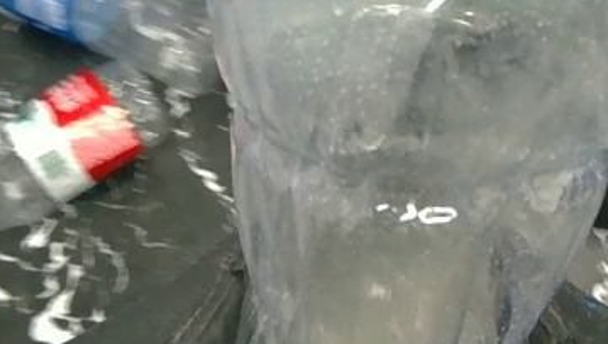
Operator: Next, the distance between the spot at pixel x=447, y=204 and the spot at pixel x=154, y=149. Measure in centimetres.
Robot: 44.9
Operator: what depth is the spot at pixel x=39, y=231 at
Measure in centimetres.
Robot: 49.3
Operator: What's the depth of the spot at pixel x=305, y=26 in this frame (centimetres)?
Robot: 7.6
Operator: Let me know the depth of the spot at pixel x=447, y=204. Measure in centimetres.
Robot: 8.0
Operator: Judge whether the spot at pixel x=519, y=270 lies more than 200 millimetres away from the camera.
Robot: No.
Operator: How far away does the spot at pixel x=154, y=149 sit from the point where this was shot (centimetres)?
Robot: 51.4
